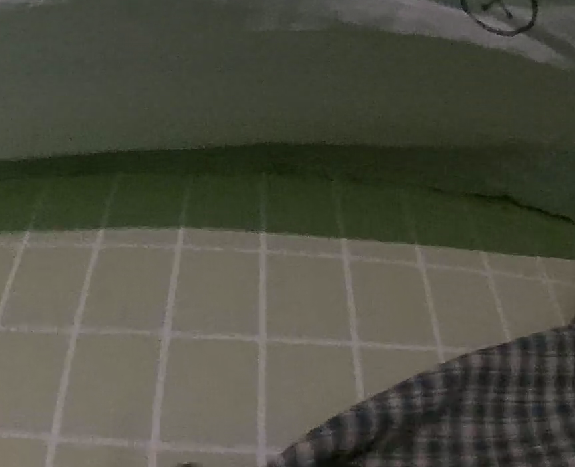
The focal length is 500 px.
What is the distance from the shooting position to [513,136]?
0.700 ft

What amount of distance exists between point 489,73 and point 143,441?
7.84 inches

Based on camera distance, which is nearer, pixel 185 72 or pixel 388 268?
pixel 185 72

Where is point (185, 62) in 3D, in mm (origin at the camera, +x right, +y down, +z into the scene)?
(-39, -69, 185)

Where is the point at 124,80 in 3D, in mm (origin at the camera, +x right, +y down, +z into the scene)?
(-65, -66, 190)

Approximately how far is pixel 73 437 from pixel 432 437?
13.6 cm

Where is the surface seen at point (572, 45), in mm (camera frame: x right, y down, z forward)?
(112, -81, 165)

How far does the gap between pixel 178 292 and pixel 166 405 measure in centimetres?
5.4

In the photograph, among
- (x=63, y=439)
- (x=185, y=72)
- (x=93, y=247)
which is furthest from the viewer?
(x=93, y=247)

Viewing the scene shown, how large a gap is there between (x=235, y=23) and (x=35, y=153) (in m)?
0.121

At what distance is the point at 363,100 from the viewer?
0.666ft

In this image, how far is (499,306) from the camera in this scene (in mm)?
234

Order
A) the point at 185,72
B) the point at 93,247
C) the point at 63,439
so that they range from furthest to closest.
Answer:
1. the point at 93,247
2. the point at 185,72
3. the point at 63,439

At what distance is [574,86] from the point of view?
0.183 m

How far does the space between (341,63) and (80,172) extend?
148mm

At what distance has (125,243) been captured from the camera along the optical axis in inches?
8.99

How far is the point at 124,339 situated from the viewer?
0.637ft

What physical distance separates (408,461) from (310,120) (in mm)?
144

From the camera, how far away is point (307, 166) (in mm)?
253

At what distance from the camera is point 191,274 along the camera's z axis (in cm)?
22.2

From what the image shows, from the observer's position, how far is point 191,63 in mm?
185

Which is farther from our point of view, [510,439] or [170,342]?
[170,342]

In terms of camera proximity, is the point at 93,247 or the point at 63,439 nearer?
the point at 63,439
